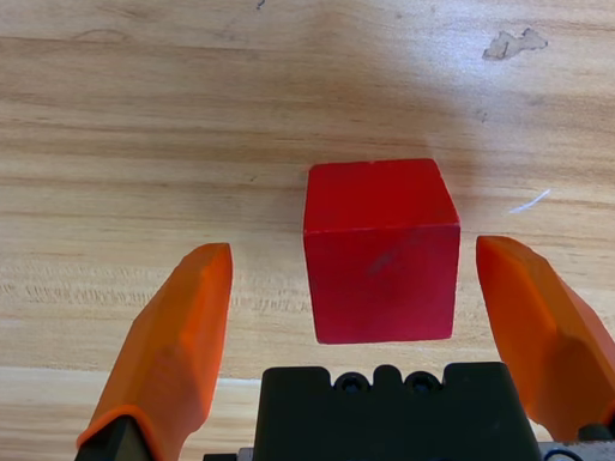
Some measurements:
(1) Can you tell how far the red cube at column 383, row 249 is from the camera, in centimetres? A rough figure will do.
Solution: 12 centimetres.
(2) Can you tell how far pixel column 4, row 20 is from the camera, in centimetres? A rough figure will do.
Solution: 13 centimetres.
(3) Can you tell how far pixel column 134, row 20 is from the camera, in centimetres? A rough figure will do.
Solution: 13 centimetres.
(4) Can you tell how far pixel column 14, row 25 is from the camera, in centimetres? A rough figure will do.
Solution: 14 centimetres.
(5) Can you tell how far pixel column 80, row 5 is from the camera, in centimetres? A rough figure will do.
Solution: 13 centimetres.
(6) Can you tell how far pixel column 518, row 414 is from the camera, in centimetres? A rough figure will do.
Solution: 7 centimetres.
